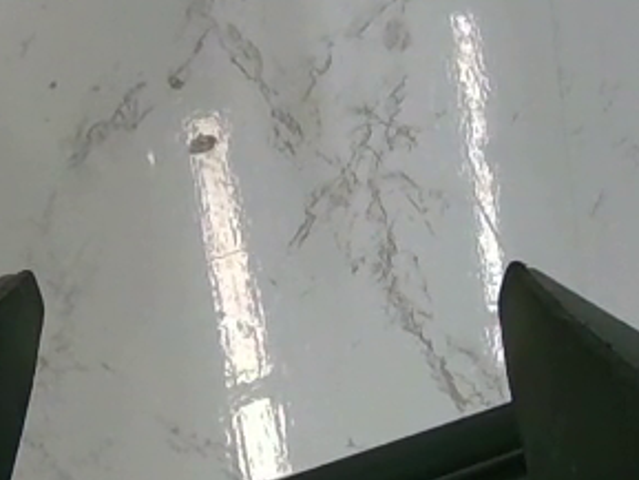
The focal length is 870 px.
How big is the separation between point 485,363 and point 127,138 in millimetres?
187

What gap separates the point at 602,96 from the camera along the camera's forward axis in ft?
1.31

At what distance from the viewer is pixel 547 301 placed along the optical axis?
12.6cm

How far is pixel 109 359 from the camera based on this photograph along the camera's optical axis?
322 mm

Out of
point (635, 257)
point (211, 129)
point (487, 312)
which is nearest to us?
point (211, 129)

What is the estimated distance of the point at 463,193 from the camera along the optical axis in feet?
1.23

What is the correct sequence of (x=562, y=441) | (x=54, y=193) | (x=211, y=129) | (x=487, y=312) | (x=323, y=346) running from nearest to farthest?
(x=562, y=441) < (x=54, y=193) < (x=211, y=129) < (x=323, y=346) < (x=487, y=312)

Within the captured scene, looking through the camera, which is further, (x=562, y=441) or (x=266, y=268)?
(x=266, y=268)

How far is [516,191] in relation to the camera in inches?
15.22

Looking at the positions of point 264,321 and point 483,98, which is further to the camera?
point 483,98

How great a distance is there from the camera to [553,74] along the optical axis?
1.270 ft

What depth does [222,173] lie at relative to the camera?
1.082 ft

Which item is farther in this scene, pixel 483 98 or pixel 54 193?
pixel 483 98

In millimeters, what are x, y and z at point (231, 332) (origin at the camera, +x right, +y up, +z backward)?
(-35, -36, -340)

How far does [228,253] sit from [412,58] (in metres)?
0.11

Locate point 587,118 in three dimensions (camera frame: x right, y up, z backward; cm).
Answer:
(12.1, 5.6, -39.8)

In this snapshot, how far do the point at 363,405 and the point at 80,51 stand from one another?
0.18 metres

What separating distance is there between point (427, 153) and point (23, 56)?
6.58 inches

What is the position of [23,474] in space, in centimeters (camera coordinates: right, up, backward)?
(-10.7, -8.5, -31.4)

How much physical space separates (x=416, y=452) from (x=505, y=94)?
160mm

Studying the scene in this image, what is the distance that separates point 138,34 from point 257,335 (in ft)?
0.41

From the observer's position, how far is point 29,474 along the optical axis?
315mm

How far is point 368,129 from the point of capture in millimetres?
353
